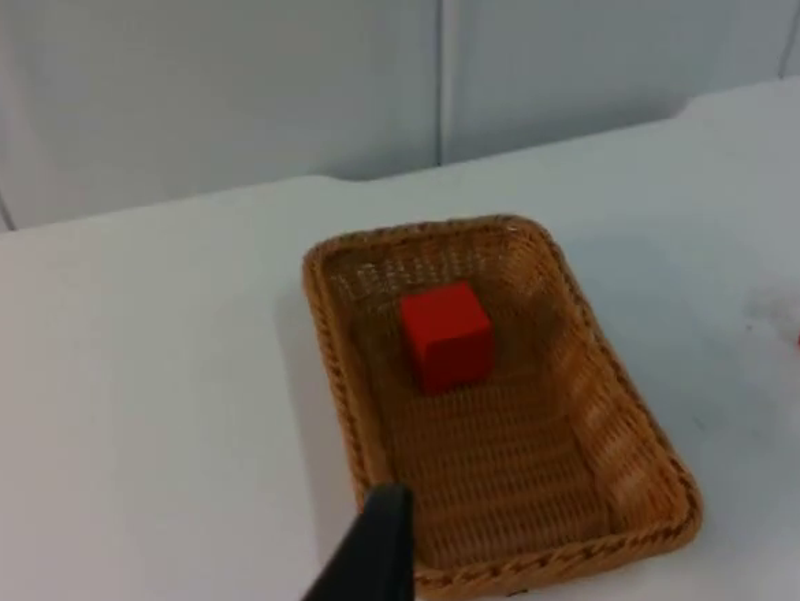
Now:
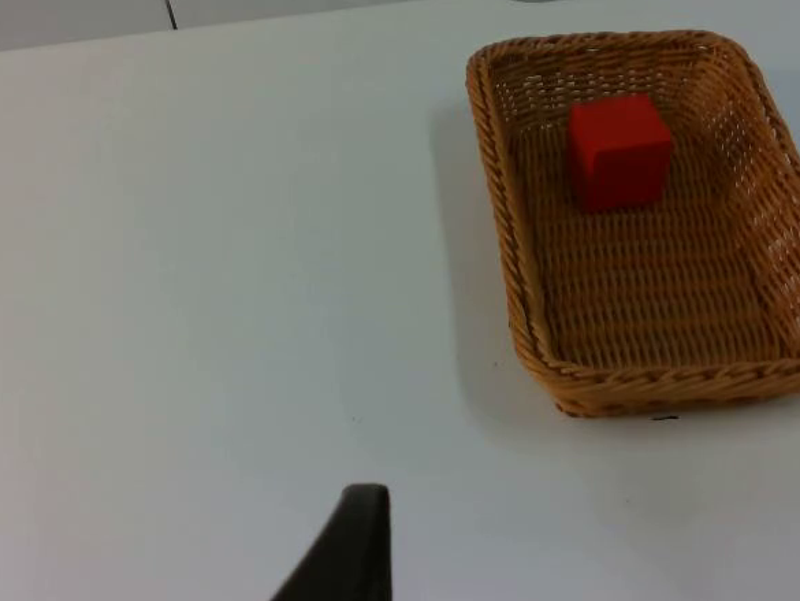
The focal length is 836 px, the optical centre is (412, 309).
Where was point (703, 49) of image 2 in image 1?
[512, 231]
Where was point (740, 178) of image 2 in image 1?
[557, 349]
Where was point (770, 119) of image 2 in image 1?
[574, 297]
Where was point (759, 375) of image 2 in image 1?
[588, 555]
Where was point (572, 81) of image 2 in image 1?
[401, 266]
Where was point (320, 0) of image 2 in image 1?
[157, 194]
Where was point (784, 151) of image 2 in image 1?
[588, 327]
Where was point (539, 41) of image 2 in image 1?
[366, 235]
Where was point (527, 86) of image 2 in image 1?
[361, 274]
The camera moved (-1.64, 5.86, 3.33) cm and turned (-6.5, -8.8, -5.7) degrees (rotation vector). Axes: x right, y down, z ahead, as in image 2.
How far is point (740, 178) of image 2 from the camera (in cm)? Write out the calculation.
Same point in image 1: (557, 349)
Lens distortion: small
With the camera's turn undone = (557, 349) rotated by (6.5, 8.8, 5.7) degrees = (694, 275)
Disparity in y = 275 − 178 = 97 px
Pixels from centre = 275 − 309 = -34 px
Depth = (focal length × move down − pixels from centre × move ahead) ÷ disparity = (836 × 5.86 − (-34) × 3.33) ÷ 97 = (4898.96 − (-113.22)) ÷ 97 = 5012.18 ÷ 97 = 51.7 cm
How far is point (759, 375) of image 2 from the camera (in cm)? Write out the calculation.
Same point in image 1: (588, 555)
Lens distortion: small
With the camera's turn undone = (588, 555) rotated by (6.5, 8.8, 5.7) degrees = (699, 486)
Disparity in y = 486 − 375 = 111 px
Pixels from centre = 486 − 309 = 177 px
Depth = (focal length × move down − pixels from centre × move ahead) ÷ disparity = (836 × 5.86 − 177 × 3.33) ÷ 111 = (4898.96 − 589.41) ÷ 111 = 4309.55 ÷ 111 = 38.8 cm
